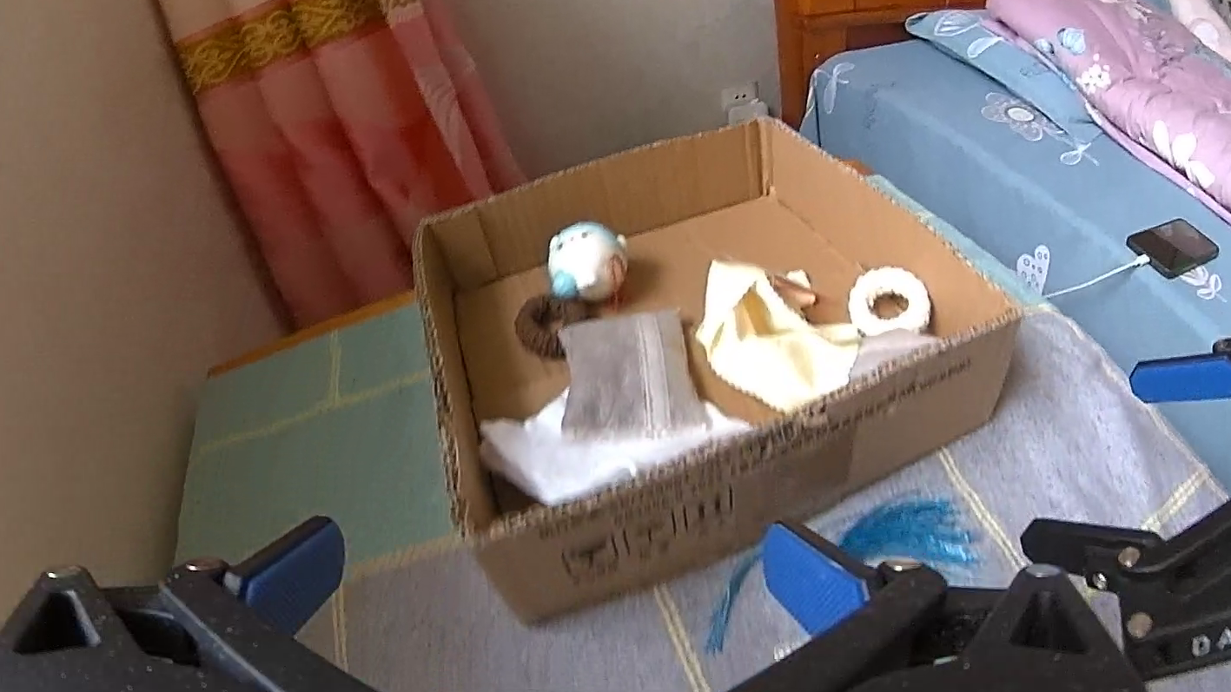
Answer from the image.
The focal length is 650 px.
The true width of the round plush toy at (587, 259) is 4.5 cm.
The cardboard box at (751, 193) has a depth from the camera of 44.5 cm.
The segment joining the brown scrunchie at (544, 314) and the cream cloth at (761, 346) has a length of 13.7 cm.
